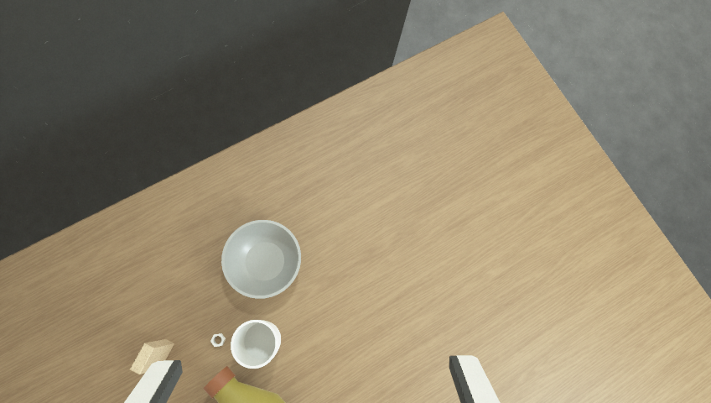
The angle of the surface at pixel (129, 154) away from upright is 0 degrees.
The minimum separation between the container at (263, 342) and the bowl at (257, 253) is 22 mm.
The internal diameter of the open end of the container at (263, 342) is 41 mm.
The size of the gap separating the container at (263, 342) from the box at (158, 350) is 72 mm.
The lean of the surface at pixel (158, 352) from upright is 0 degrees.
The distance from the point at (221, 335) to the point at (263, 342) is 46 mm.
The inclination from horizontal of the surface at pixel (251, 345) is 0 degrees.
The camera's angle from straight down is 14 degrees.
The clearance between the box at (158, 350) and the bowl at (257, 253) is 87 mm.
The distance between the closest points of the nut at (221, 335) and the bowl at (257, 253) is 52 mm.
